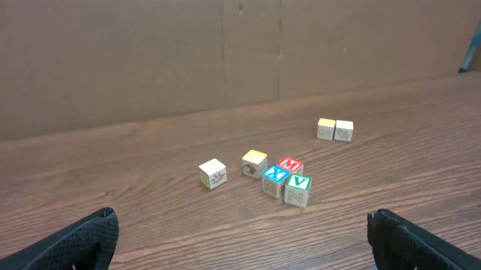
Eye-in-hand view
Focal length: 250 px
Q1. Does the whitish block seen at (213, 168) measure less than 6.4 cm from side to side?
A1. Yes

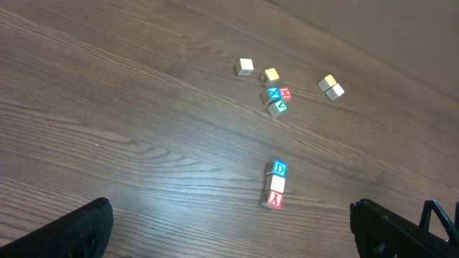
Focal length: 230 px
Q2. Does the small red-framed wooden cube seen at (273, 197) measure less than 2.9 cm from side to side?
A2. No

